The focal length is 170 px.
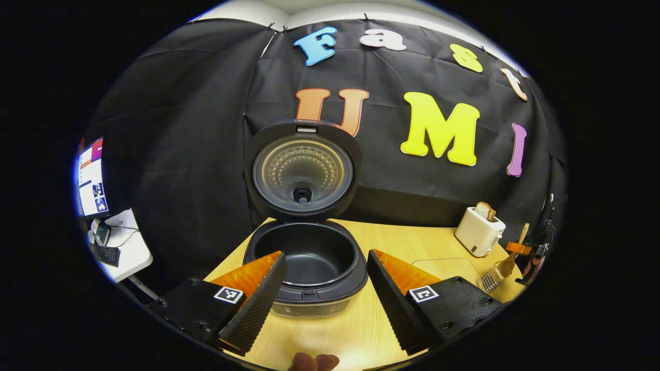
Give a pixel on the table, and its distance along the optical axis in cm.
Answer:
[402,242], 53.2 cm

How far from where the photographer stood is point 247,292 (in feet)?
0.233

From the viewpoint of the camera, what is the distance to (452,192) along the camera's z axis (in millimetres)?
527

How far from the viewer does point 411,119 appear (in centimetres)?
50.9

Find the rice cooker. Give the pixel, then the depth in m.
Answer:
(306, 265), 0.348 m

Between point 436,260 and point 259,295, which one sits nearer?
point 259,295

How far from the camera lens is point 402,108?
51.1 cm

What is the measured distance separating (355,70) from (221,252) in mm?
1240

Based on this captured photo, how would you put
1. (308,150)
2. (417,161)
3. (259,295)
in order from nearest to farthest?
(259,295) < (308,150) < (417,161)

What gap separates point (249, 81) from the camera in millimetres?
607

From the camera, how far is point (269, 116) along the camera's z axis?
0.655 m

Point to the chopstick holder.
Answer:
(492, 279)

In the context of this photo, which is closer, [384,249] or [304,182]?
[304,182]

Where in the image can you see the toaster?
(479, 230)

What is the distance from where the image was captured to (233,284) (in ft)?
0.249

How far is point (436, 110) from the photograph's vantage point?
1.499 feet

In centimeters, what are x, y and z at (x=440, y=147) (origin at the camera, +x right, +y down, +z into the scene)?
(41.9, -17.0, 49.7)

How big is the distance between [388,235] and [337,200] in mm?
354

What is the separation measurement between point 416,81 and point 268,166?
0.653 metres

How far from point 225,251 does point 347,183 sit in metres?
0.844

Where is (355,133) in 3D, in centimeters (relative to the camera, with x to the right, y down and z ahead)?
(10.1, -23.6, 59.9)
